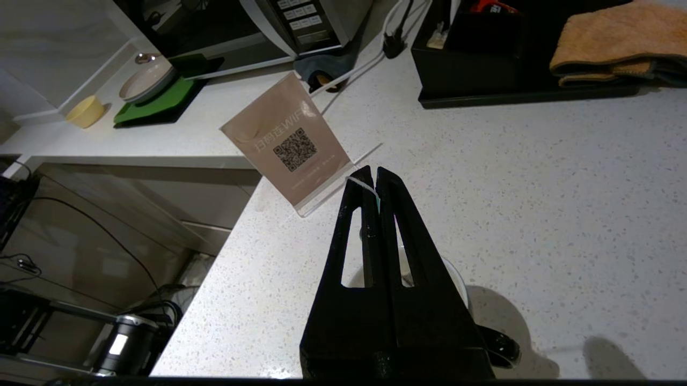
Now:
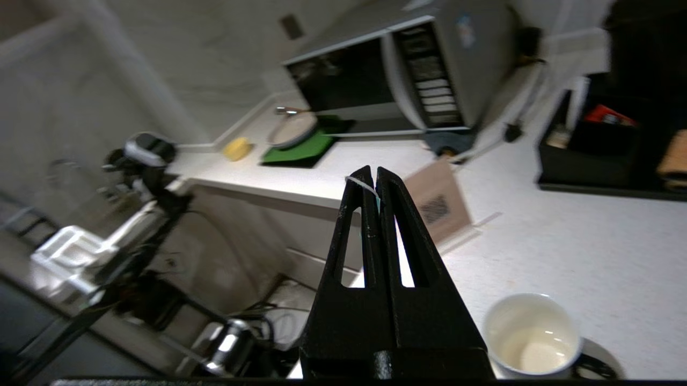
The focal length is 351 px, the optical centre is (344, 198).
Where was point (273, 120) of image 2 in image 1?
[132, 70]
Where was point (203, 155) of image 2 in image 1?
[48, 126]
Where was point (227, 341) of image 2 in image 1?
[118, 343]
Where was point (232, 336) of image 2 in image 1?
[122, 336]
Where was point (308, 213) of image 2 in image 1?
[183, 178]
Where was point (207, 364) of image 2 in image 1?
[96, 375]
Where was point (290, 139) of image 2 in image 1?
[145, 90]
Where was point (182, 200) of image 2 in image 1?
[22, 185]
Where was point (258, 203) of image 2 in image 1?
[126, 176]
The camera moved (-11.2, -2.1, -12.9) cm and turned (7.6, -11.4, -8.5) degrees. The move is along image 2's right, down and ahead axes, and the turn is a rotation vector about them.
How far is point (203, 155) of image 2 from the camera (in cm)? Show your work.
Match in image 1: (48, 126)
Lens distortion: small
Corrected for the turn = (48, 126) rotated by (-7.6, 11.4, 8.5) degrees = (164, 148)
Parallax in x = 164 - 203 = -39 px
Pixels from centre = 164 - 344 = -180 px
Depth = (focal length * move right - pixels from centre * move ahead) / parallax = (351 * (-11.2) - (-180) * (-12.9)) / (-39) = (-3931.2 - 2322) / (-39) = -6253.2 / (-39) = 160.3 cm
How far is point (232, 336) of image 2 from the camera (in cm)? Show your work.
Match in image 1: (122, 336)
Lens distortion: small
Corrected for the turn = (122, 336) rotated by (-7.6, 11.4, 8.5) degrees = (181, 346)
Parallax in x = 181 - 232 = -51 px
Pixels from centre = 181 - 344 = -163 px
Depth = (focal length * move right - pixels from centre * move ahead) / parallax = (351 * (-11.2) - (-163) * (-12.9)) / (-51) = (-3931.2 - 2102.7) / (-51) = -6033.9 / (-51) = 118.3 cm
